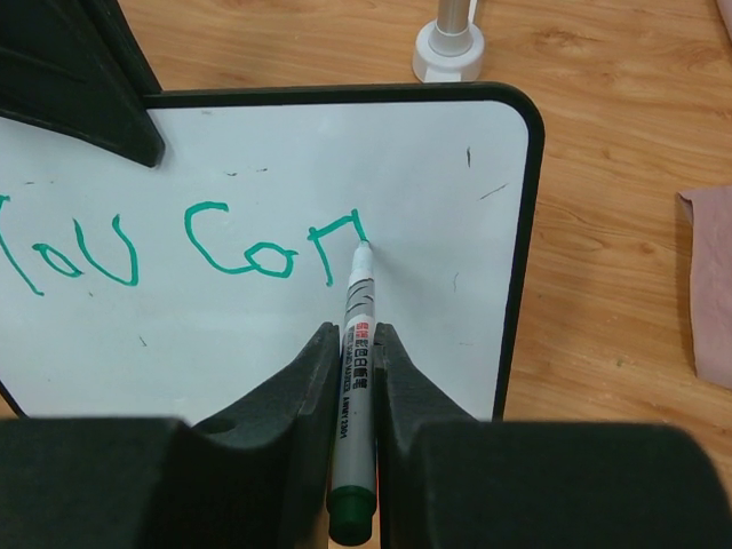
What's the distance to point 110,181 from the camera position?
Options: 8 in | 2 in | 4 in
8 in
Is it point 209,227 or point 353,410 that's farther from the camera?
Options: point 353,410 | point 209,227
point 209,227
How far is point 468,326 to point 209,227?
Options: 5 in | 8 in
5 in
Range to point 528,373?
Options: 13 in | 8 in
13 in
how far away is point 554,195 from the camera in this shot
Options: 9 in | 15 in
15 in
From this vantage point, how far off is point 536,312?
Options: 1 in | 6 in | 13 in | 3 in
13 in
